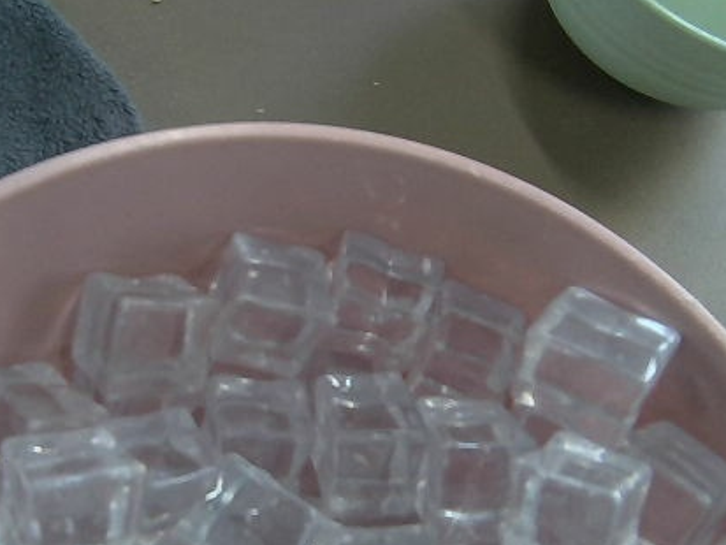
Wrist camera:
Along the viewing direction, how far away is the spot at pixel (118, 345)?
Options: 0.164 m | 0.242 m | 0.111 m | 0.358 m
0.164 m
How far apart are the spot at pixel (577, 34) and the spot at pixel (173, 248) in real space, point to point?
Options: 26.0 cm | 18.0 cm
18.0 cm
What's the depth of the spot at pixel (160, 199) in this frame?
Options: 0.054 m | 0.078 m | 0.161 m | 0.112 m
0.161 m
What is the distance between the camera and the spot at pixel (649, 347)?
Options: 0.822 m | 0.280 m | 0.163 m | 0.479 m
0.163 m
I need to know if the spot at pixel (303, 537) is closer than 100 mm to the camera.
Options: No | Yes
No
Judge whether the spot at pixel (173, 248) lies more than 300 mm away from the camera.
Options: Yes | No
No
